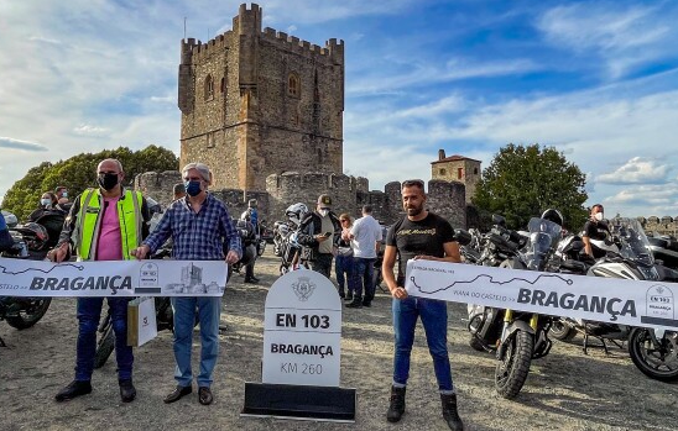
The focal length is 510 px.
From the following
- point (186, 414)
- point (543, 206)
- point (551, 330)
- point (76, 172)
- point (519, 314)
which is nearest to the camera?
point (186, 414)

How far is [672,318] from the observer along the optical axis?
3.53 meters

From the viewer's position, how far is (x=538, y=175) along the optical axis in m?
36.6

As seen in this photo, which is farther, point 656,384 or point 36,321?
point 36,321

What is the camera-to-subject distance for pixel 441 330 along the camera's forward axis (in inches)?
154

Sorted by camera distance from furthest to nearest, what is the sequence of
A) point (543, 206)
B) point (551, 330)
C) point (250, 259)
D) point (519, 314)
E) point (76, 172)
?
1. point (76, 172)
2. point (543, 206)
3. point (250, 259)
4. point (551, 330)
5. point (519, 314)

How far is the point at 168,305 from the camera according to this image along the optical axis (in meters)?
6.15

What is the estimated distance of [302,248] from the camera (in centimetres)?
953

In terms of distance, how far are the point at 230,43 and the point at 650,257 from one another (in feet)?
111

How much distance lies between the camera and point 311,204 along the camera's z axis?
78.3 ft

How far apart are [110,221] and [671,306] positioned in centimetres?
435

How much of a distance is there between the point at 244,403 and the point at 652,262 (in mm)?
4464

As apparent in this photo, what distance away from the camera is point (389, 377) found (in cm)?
505

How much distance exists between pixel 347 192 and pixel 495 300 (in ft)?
66.0

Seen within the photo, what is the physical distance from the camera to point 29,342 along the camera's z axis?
590cm

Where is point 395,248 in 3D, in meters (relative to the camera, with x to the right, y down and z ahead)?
(0.45, 0.26, 4.14)

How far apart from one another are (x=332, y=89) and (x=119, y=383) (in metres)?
36.9

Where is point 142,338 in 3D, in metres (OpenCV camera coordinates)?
(-1.66, 1.03, 4.30)

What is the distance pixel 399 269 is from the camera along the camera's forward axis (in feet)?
14.7

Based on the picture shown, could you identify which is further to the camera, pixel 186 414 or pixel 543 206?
pixel 543 206

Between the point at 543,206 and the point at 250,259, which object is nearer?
the point at 250,259

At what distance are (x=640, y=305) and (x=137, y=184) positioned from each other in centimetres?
2317

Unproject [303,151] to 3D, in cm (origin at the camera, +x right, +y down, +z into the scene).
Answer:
(-266, -486, 3721)
